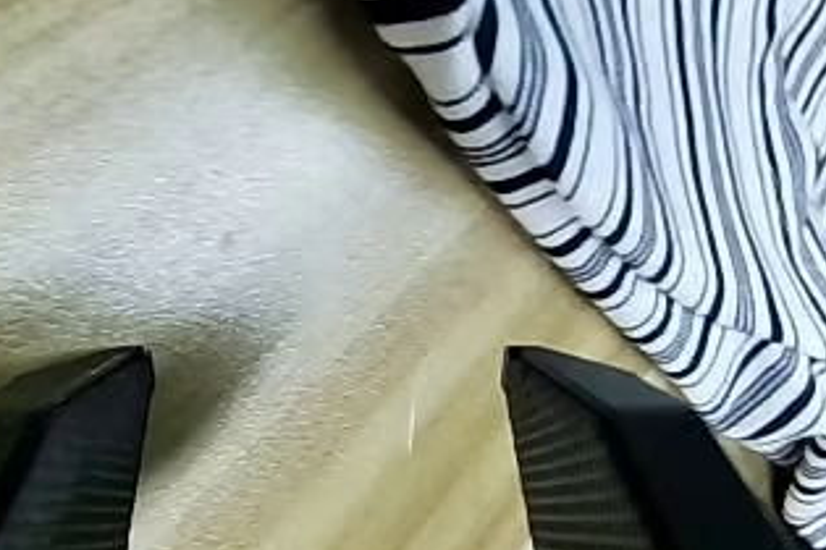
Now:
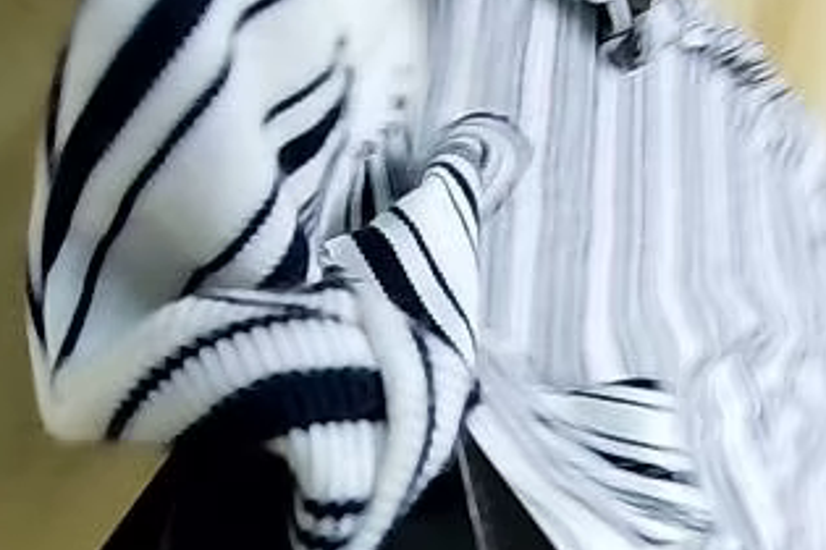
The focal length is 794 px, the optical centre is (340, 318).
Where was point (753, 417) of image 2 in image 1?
out of view
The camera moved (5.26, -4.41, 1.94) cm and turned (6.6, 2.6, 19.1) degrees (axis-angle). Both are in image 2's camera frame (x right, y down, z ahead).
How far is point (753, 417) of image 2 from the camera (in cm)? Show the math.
Same point in image 1: out of view, so can't triangulate
Depth by eye ~ 26.5 cm
